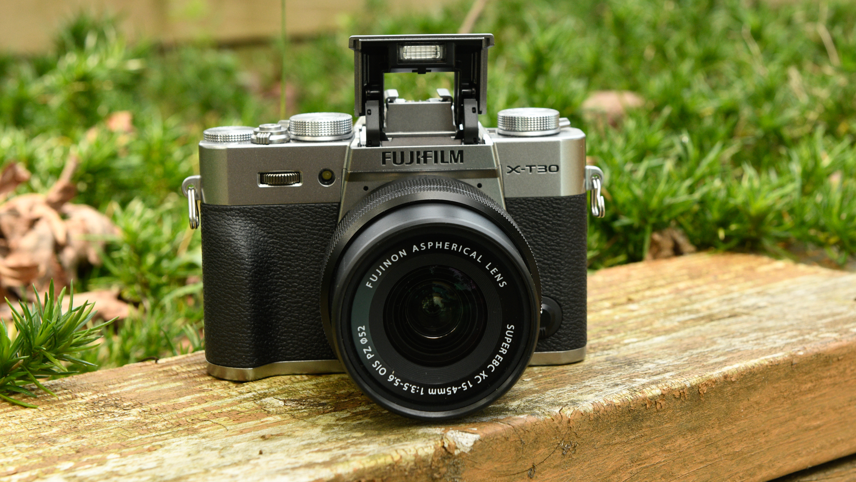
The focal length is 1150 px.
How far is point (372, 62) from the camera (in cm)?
34.0
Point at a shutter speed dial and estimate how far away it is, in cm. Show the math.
Pixel: (529, 122)
Opposite edges: (496, 122), (569, 122)
Size in pixels = 569 − 496 = 73 px
True size ≈ 2.2 cm
Depth = focal length × true size ÷ size in pixels = 1150 × 2.2 ÷ 73 = 34.7 cm
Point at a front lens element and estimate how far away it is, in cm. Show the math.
Pixel: (435, 315)
Opposite edges: (389, 339), (480, 291)
Size in pixels = √((480 − 389)² + (339 − 291)²) = 103 px
True size ≈ 2.8 cm
Depth = focal length × true size ÷ size in pixels = 1150 × 2.8 ÷ 103 = 31.3 cm
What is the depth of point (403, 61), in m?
0.337
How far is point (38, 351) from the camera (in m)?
0.339
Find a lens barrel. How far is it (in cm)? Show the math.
Pixel: (430, 297)
Opposite edges: (406, 179), (454, 416)
Size in pixels = √((454 − 406)² + (416 − 179)²) = 242 px
True size ≈ 6.5 cm
Depth = focal length × true size ÷ size in pixels = 1150 × 6.5 ÷ 242 = 30.9 cm
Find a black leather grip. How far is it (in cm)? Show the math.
Pixel: (264, 282)
Opposite edges: (254, 366), (271, 205)
Size in pixels = √((271 − 254)² + (366 − 205)²) = 162 px
True size ≈ 4.8 cm
Depth = focal length × true size ÷ size in pixels = 1150 × 4.8 ÷ 162 = 34.1 cm
